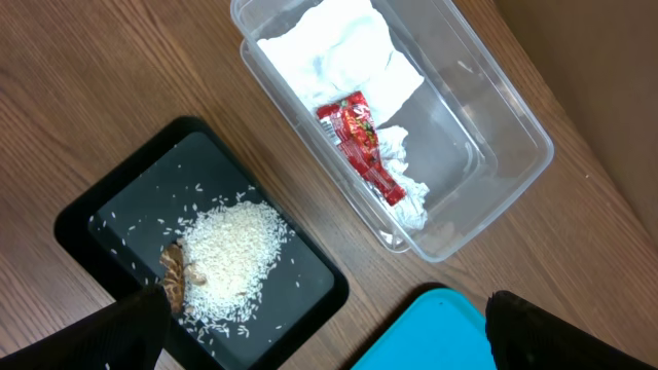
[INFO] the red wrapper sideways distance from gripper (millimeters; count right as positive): +17
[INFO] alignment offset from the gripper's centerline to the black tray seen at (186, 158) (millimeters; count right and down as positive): [-166, +67]
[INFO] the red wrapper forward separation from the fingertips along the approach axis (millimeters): 304
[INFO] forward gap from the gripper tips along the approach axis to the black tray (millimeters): 287
